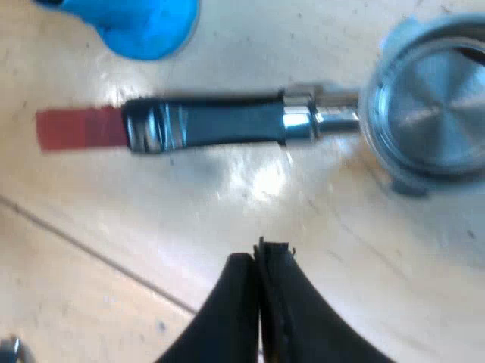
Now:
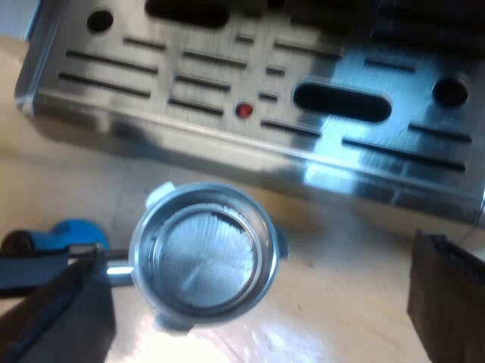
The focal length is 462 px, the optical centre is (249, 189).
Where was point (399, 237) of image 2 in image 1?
out of view
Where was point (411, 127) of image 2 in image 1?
out of view
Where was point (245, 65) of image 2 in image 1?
out of view
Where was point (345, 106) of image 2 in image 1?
out of view
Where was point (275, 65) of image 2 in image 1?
out of view
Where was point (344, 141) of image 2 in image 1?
out of view
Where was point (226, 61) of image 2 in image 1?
out of view
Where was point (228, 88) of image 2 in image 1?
out of view
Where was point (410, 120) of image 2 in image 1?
out of view
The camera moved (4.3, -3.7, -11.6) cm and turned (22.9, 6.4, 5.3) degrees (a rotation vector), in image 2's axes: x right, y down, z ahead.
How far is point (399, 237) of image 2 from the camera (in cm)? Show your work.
Same point in image 1: out of view, so can't triangulate
Depth ≈ 30.3 cm
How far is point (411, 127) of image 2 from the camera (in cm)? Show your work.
Same point in image 1: out of view, so can't triangulate
Depth ≈ 25.8 cm
